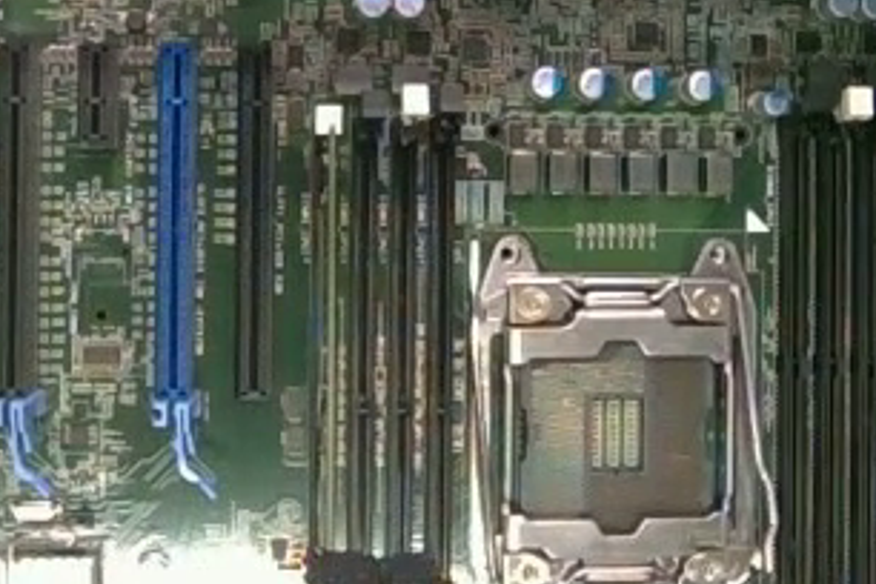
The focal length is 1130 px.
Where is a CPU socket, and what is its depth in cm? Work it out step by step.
Position in the image: (619, 470)
Endpoints: (475, 431), (758, 416)
Size in pixels = sqrt((758 - 475)**2 + (431 - 416)**2) = 283 px
True size ~ 7.7 cm
Distance = focal length * true size / size in pixels = 1130 * 7.7 / 283 = 30.7 cm
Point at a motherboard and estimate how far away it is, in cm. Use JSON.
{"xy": [213, 241], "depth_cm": 29.9}
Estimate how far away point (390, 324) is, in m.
0.298
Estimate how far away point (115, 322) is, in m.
0.297
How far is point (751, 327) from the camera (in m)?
0.300
